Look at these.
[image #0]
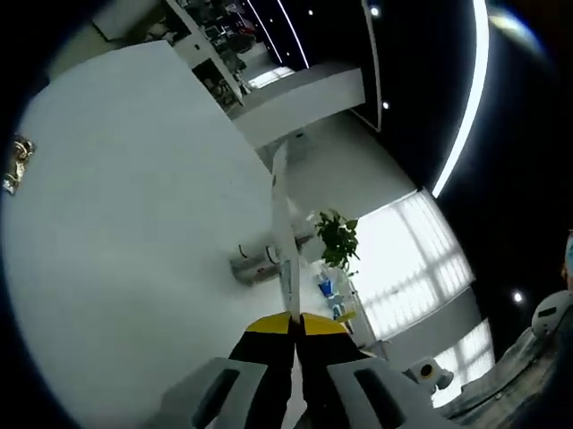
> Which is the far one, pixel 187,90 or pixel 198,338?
pixel 187,90
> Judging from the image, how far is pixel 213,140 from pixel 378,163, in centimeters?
292.5 centimetres
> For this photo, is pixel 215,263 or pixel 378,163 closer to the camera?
pixel 215,263
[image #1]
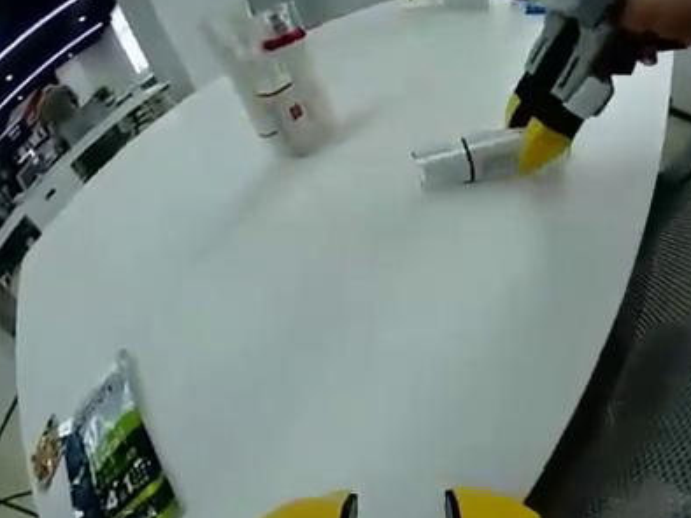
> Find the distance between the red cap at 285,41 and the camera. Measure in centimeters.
33.1 centimetres
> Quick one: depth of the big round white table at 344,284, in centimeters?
23.9 centimetres
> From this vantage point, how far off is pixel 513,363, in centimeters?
16.5 centimetres
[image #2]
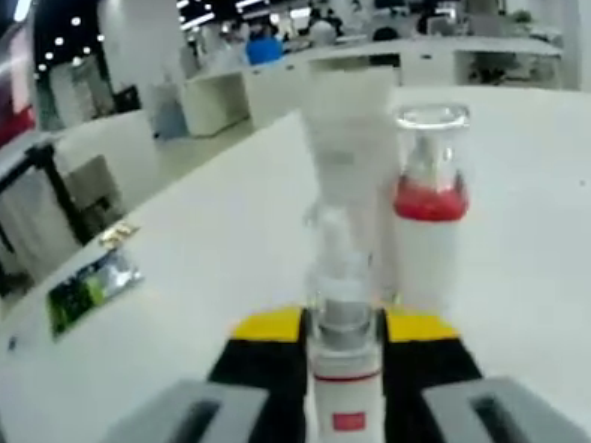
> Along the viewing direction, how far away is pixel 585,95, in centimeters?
52.8 centimetres
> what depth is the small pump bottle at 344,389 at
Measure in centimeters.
10.9 centimetres
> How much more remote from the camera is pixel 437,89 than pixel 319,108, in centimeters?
62.1 centimetres
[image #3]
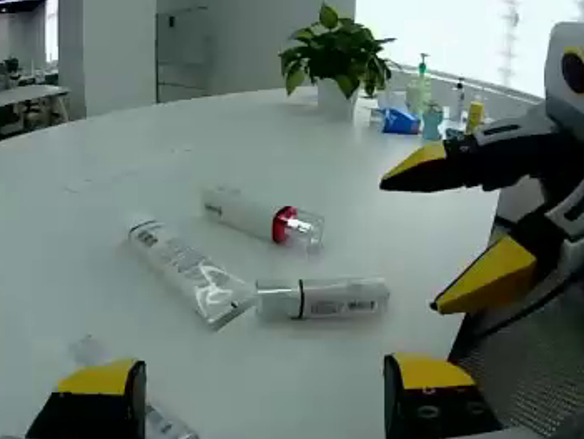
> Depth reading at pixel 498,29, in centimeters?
180.5 centimetres
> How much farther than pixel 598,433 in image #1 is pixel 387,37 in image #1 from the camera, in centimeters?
58.9 centimetres
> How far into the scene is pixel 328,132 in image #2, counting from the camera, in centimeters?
16.2 centimetres
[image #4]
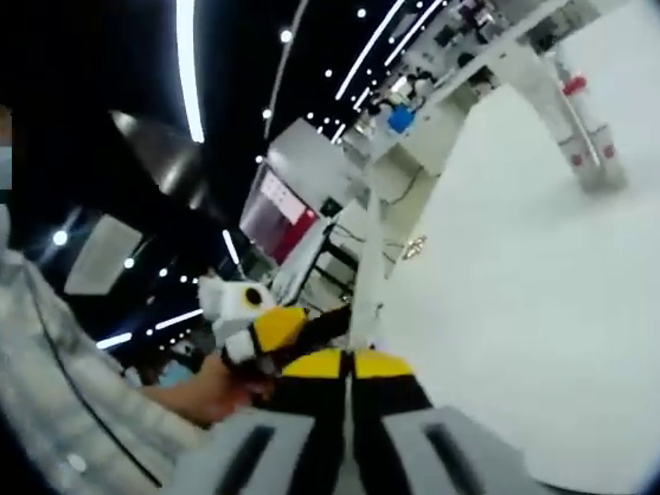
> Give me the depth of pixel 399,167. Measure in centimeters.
368.4 centimetres
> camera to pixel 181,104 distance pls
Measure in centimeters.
177.0 centimetres
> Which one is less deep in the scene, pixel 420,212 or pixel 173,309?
pixel 420,212
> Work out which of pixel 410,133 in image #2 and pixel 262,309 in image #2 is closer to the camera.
pixel 410,133 in image #2
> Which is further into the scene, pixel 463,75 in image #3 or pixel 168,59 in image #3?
pixel 168,59 in image #3
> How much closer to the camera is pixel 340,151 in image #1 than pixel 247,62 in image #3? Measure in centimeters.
254.2 centimetres
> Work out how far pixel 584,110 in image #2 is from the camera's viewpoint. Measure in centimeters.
45.1 centimetres
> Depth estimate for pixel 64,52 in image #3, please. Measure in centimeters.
224.8 centimetres
